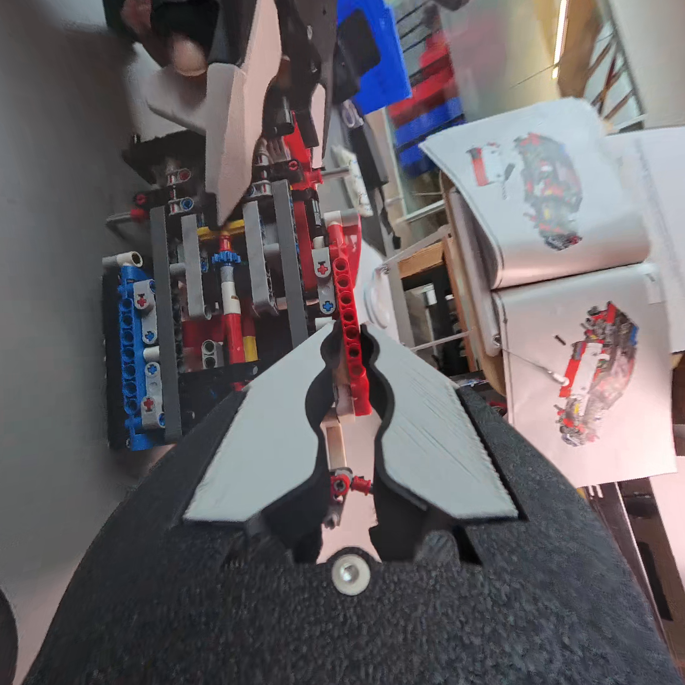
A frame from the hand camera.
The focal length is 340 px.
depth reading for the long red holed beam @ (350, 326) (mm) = 141
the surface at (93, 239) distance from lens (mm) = 184
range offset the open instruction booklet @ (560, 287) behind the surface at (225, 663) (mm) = 337
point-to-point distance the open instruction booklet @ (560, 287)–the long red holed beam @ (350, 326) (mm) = 346
